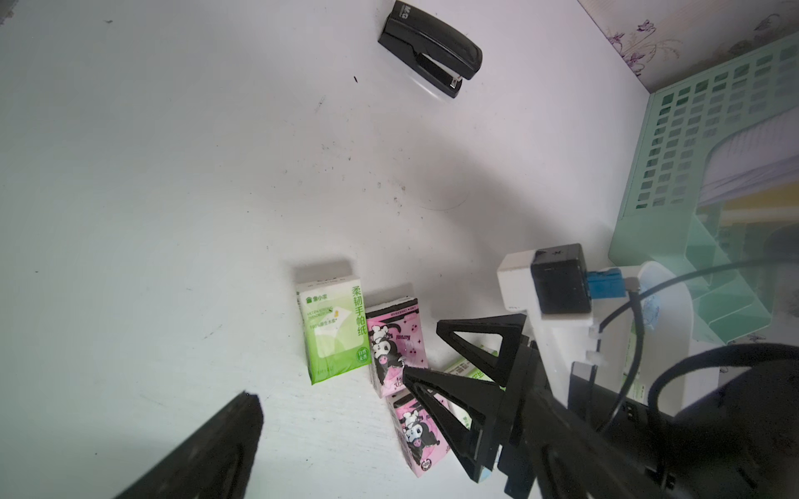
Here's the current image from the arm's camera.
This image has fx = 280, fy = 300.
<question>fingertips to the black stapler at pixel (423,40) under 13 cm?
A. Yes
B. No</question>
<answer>B</answer>
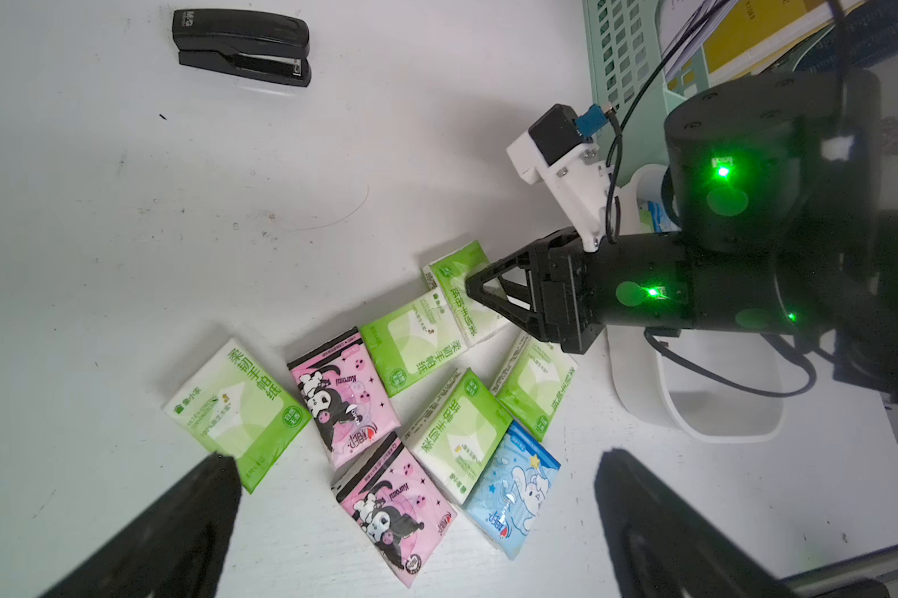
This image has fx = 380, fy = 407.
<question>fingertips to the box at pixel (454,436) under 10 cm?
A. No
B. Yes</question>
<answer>A</answer>
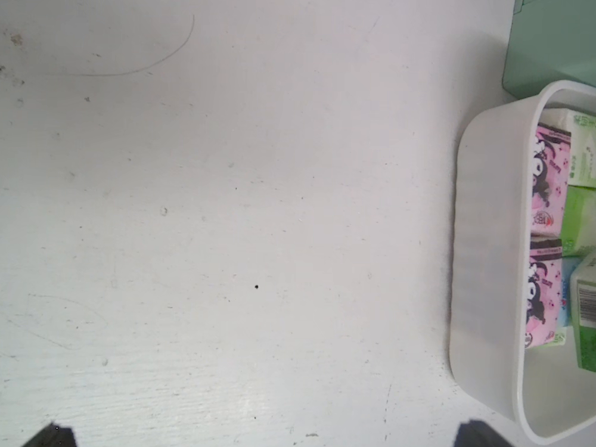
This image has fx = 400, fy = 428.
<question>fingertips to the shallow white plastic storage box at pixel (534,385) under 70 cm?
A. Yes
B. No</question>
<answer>A</answer>
